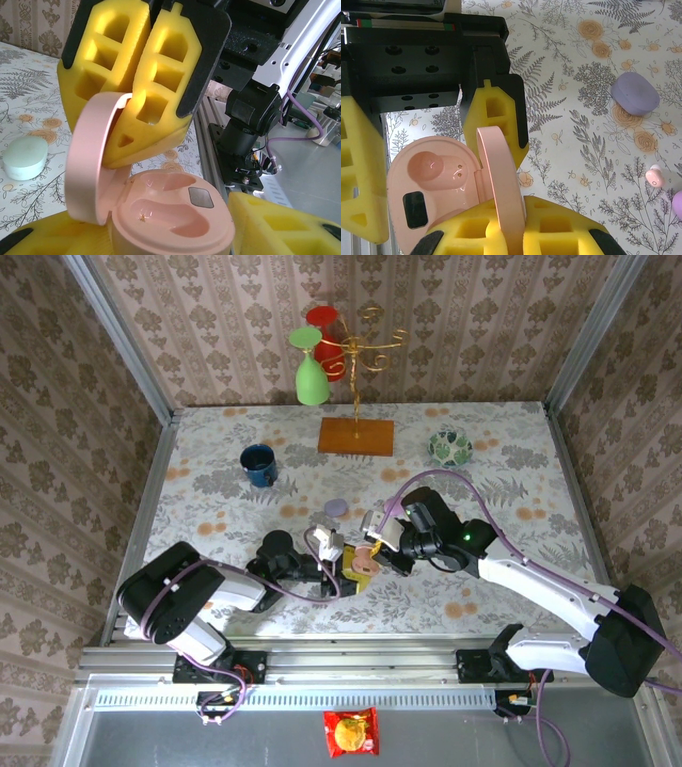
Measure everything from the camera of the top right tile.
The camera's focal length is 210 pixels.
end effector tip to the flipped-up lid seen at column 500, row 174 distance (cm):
3.7
